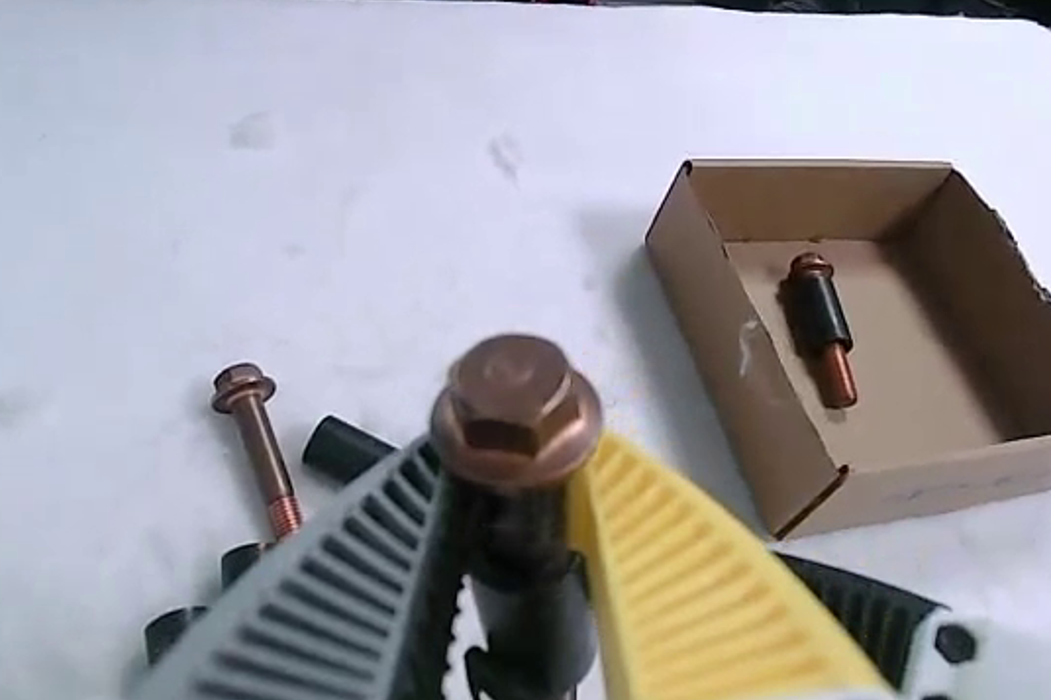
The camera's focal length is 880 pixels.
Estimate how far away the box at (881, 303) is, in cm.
36.5
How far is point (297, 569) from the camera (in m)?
0.10
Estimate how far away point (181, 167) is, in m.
0.35
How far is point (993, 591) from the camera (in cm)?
33.4
